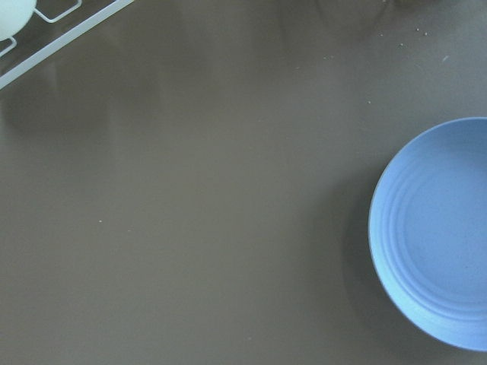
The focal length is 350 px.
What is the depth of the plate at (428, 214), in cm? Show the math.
True size ≈ 19.7 cm
Opposite edges: (428, 130), (428, 333)
Apparent size = 333 - 130 = 203 px
Distance = focal length * true size / apparent size = 350 * 19.7 / 203 = 34.0 cm
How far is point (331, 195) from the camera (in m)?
0.380
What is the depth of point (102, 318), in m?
0.376
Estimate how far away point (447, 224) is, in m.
0.367
